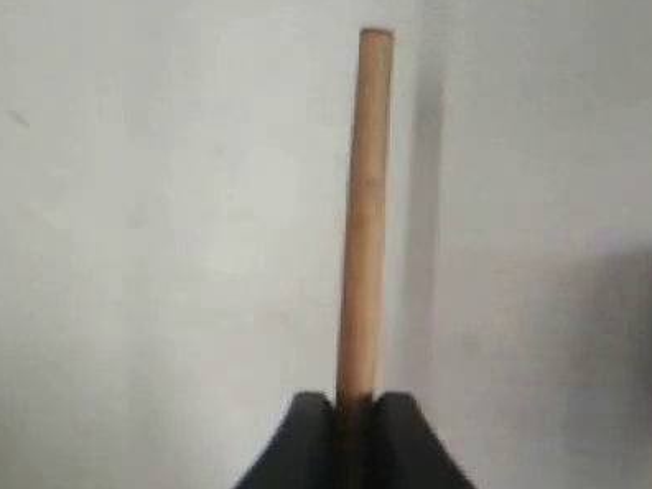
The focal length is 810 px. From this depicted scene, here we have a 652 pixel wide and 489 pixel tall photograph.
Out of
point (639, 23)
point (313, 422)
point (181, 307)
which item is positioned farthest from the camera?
point (181, 307)

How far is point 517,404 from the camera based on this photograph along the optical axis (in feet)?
0.509

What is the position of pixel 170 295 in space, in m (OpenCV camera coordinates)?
(-0.031, 0.010, 0.162)

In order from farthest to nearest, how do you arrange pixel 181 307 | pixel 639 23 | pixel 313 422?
pixel 181 307
pixel 639 23
pixel 313 422

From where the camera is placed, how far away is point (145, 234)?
0.161 metres

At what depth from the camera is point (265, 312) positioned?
0.524 ft

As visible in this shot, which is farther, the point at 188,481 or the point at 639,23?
the point at 188,481

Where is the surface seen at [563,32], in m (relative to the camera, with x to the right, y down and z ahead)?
(0.042, -0.037, 0.144)

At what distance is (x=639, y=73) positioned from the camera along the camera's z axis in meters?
0.143

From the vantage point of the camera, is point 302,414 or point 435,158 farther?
point 435,158

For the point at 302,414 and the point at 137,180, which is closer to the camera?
the point at 302,414

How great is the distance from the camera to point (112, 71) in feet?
0.513

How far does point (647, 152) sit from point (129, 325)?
104 mm

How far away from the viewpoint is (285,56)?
0.496ft

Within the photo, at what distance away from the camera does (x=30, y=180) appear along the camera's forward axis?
16.2cm

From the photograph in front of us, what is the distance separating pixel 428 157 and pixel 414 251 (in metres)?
0.018

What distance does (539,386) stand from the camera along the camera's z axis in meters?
0.154

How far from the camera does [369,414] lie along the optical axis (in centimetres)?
11.2

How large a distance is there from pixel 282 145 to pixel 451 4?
0.040 meters

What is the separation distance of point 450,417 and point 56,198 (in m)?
0.089

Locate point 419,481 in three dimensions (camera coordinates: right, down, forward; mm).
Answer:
(10, 26, 91)

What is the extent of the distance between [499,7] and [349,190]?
0.042 m

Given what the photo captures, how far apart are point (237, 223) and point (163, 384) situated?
0.121ft
